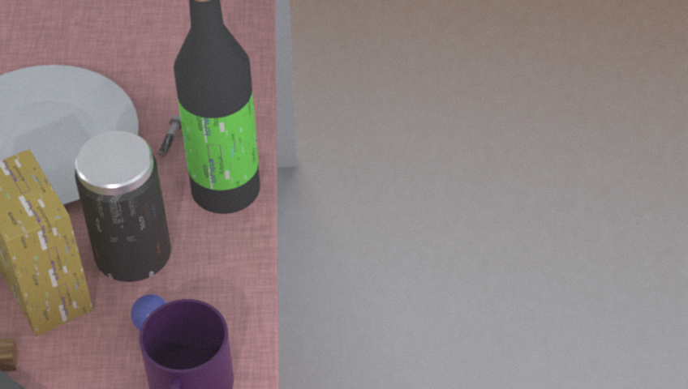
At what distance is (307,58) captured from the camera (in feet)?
8.831

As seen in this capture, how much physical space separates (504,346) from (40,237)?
114.6 cm

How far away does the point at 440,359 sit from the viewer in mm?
2233

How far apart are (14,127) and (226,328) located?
0.430m

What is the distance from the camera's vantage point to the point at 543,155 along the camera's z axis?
2.522 m

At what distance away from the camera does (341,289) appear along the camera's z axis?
2326mm

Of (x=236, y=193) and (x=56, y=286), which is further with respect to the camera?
(x=236, y=193)

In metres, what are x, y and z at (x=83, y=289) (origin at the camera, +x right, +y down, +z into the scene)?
(-0.260, 0.095, 1.351)

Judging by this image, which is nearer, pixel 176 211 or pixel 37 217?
pixel 37 217

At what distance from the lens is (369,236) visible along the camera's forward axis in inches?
94.54

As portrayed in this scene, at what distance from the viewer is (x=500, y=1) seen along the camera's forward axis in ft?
9.178

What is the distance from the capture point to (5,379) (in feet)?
4.239

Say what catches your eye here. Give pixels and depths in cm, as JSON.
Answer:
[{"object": "jar", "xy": [122, 206], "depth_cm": 130.8}]

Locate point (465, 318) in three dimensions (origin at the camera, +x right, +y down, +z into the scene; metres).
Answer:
(0.204, 0.208, 2.286)

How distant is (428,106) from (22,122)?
1185mm

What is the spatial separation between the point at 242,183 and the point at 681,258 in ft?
3.822

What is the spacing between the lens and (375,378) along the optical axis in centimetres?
221.0

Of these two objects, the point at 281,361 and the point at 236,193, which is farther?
the point at 281,361
